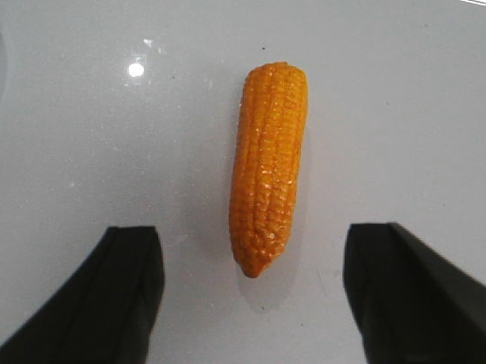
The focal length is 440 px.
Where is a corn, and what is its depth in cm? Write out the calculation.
Position in the image: (274, 98)
Edge pixels: (252, 277), (279, 63)
Apparent span = sqrt((279 - 252)^2 + (277 - 63)^2) = 216 px
Physical span ≈ 13.3 cm
Distance from the camera = focal length * physical span / apparent span = 440 * 13.3 / 216 = 27.1 cm
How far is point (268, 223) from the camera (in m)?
0.246
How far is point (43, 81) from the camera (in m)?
0.308
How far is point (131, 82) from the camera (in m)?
0.314
